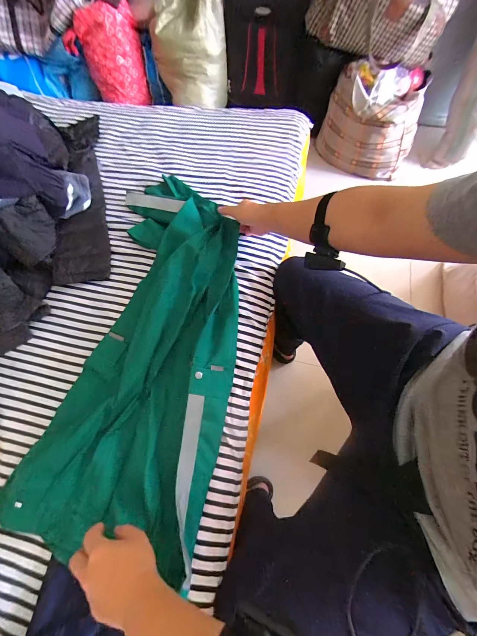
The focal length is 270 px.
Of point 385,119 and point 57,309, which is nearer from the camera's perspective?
point 57,309

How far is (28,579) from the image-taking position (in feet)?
1.502

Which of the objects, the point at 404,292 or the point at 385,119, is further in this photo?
the point at 385,119

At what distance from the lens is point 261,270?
2.165 ft

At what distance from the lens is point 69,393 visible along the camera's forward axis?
56.5 centimetres

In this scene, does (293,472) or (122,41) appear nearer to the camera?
(293,472)

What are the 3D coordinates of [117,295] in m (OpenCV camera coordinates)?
(-0.291, -0.055, 0.649)

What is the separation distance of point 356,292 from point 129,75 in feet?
5.361

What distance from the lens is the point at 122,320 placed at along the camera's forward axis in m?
0.621

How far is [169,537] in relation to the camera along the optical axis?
1.417ft

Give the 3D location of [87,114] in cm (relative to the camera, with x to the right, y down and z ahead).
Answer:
(-49.6, -66.7, 88.3)

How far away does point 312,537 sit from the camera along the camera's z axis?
42.5cm

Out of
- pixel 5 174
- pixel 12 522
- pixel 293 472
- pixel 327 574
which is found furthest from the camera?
pixel 293 472

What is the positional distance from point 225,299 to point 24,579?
24.02 inches

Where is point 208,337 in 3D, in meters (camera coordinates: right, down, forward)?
(-0.064, 0.041, 0.568)

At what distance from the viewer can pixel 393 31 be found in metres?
1.032

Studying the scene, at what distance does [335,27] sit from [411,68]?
0.387 m

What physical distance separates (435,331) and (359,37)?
1.357 meters

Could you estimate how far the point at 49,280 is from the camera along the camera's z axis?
0.656 m

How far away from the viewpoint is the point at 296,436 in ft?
3.153

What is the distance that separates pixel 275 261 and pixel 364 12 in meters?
1.155

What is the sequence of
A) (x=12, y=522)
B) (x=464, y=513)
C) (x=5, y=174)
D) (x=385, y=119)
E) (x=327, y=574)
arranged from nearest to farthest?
(x=464, y=513)
(x=327, y=574)
(x=12, y=522)
(x=5, y=174)
(x=385, y=119)

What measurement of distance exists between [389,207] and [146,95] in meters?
1.654
